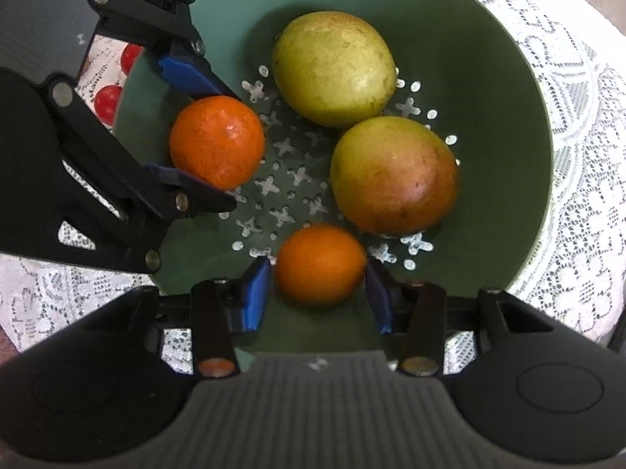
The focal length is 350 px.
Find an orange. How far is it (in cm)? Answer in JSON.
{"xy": [216, 137], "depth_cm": 14.7}
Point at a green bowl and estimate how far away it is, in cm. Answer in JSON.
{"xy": [469, 82], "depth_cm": 16.8}
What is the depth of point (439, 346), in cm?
6.4
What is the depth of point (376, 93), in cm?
17.0
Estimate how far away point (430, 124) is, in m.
0.212
